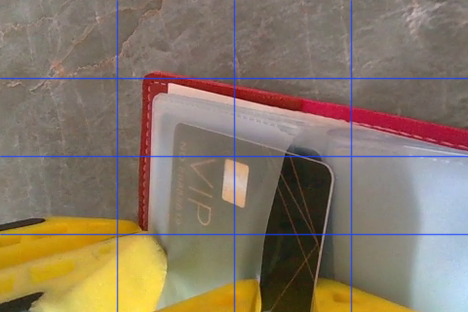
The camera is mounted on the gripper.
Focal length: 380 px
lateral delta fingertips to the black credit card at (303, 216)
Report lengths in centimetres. 0.4 centimetres right
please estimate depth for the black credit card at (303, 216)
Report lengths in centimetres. 8.6 centimetres
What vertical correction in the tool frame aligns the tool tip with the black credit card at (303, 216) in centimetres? 2.2 centimetres up
